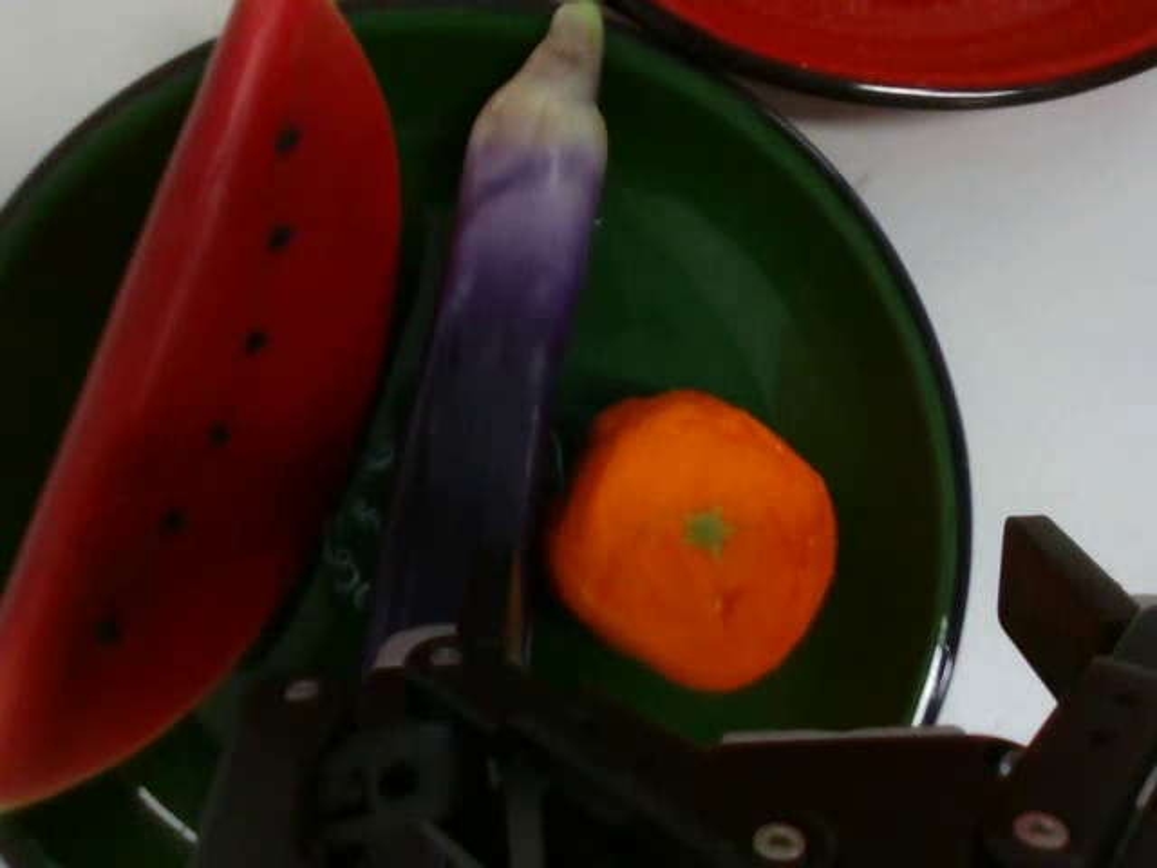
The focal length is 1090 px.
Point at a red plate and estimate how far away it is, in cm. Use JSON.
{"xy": [959, 53], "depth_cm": 24.3}
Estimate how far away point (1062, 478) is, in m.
0.246
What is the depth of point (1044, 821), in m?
0.095
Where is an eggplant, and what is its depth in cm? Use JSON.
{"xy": [536, 152], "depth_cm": 21.1}
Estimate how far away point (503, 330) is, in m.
0.210
